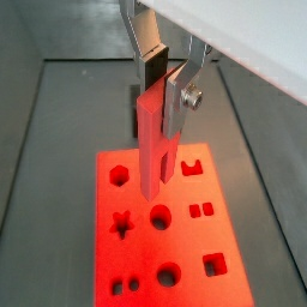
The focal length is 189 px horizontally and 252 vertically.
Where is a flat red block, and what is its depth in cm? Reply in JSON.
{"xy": [181, 258], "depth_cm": 29.2}
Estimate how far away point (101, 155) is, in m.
0.365
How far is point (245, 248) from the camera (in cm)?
35.6
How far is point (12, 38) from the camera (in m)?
0.433
